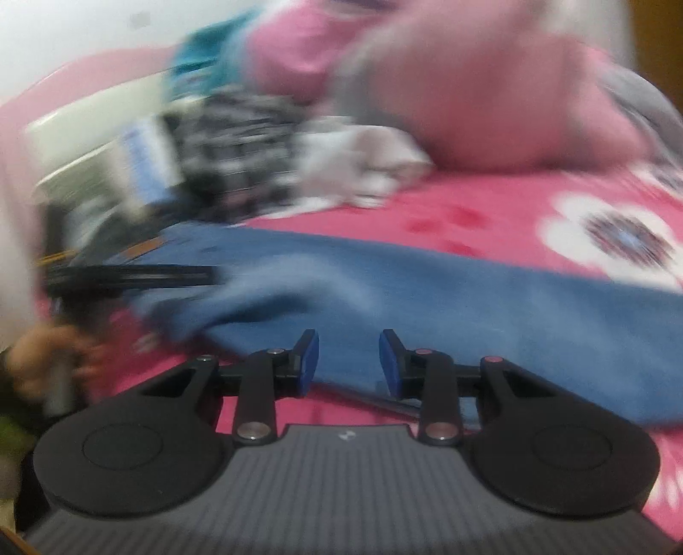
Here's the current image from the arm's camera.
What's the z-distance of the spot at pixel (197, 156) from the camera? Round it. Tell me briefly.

The spot at pixel (197, 156) appears at a camera distance of 46 centimetres.

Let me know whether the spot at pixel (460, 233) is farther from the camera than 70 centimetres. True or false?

false

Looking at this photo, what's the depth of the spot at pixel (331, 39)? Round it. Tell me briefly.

From the viewpoint of this photo, the spot at pixel (331, 39) is 48 centimetres away.

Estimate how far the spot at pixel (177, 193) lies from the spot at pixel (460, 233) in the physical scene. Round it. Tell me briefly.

From the spot at pixel (460, 233) to the spot at pixel (177, 193) it is 44 centimetres.

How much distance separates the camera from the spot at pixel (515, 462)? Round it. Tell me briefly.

The spot at pixel (515, 462) lies at roughly 4 centimetres from the camera.

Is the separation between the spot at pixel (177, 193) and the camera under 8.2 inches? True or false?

false

